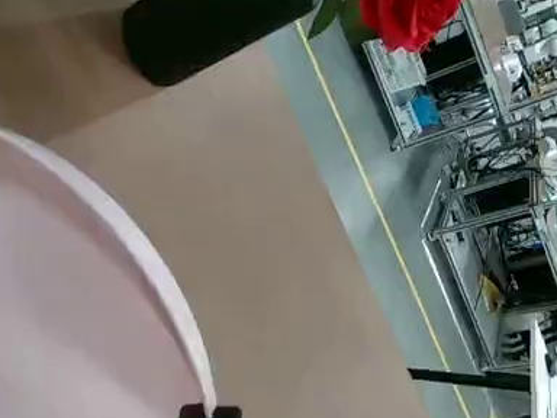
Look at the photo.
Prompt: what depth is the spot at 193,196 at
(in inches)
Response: 24.0 inches

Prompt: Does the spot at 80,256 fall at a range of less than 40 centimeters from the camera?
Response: yes

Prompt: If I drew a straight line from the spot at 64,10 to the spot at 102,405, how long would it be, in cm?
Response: 44.1 centimeters

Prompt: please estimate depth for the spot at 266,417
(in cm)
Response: 60.5 centimeters

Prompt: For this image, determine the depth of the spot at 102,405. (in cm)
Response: 18.8 centimeters

